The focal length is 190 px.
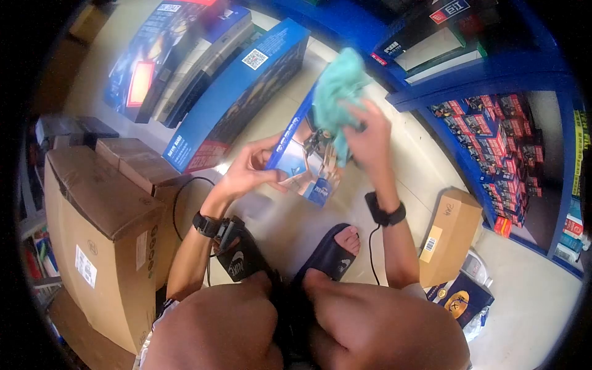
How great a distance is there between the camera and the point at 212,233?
0.32 metres

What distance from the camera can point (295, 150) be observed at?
0.32m

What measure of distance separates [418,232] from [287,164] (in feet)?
1.84

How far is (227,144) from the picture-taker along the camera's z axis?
0.43 meters

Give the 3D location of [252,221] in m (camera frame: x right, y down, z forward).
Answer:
(-0.151, 0.079, 0.510)

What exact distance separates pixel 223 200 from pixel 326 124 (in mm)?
227

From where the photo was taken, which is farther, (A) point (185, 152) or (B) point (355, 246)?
(B) point (355, 246)

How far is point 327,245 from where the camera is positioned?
52.1cm

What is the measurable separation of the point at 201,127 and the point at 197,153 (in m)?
0.05

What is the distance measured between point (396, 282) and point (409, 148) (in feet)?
1.33

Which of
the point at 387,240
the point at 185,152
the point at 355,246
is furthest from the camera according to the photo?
the point at 355,246

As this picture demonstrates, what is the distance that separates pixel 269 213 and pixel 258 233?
6.7 cm

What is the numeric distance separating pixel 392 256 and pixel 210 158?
0.45 metres

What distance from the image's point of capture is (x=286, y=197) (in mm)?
504

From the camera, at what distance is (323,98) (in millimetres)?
296

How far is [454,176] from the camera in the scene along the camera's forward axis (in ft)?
1.91

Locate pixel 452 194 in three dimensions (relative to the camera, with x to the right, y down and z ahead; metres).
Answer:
(0.518, 0.006, 0.527)

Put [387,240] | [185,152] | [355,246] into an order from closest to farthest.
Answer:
[185,152] < [387,240] < [355,246]

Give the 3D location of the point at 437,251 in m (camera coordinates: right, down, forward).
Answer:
(0.477, 0.214, 0.549)

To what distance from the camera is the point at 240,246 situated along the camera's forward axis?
468 millimetres

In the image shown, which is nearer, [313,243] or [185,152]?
[185,152]

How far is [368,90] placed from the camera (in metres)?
0.45
